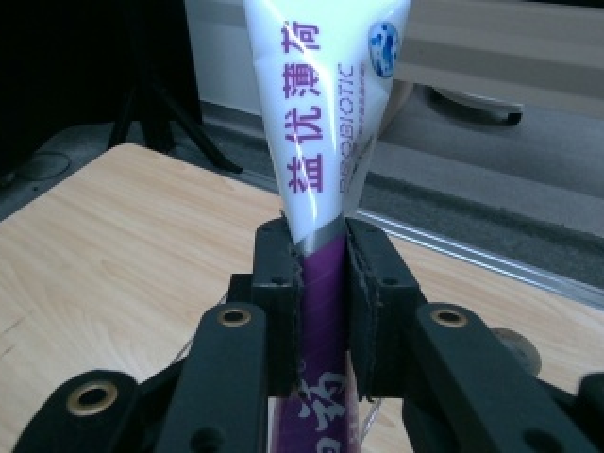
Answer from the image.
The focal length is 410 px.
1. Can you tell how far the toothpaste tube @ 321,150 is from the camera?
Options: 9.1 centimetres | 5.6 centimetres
9.1 centimetres
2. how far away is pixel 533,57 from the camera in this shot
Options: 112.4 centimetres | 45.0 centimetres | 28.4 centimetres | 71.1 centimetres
112.4 centimetres
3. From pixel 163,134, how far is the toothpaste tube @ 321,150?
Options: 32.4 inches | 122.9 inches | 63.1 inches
63.1 inches
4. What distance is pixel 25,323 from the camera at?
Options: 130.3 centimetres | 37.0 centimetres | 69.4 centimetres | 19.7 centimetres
37.0 centimetres
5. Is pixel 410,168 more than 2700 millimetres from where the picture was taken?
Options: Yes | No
No
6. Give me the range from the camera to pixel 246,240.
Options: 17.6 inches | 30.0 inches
17.6 inches
